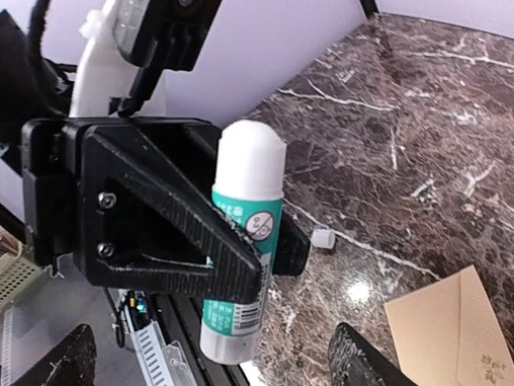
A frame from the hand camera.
### For someone standing across from the camera and looking straight back at it, is the white cap near (251, 164) to the right or left of the envelope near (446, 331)?
Right

### Looking through the camera, which side of the envelope does the white cap near (251, 164) not sit on, right or left?
Right

### Considering only the envelope and the white cap near (251, 164), is the envelope in the foreground or the background?
The background

